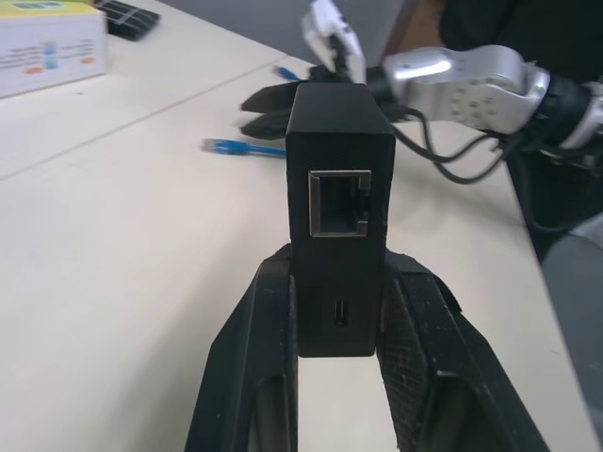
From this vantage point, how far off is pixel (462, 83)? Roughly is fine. 31cm.
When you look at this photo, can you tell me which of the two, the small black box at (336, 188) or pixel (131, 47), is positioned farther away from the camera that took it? Pixel (131, 47).
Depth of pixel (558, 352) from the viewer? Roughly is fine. 27cm.
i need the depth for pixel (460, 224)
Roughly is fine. 36cm.
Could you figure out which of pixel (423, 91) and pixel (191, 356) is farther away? Pixel (423, 91).
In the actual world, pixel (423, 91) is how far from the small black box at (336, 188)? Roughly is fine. 29cm.
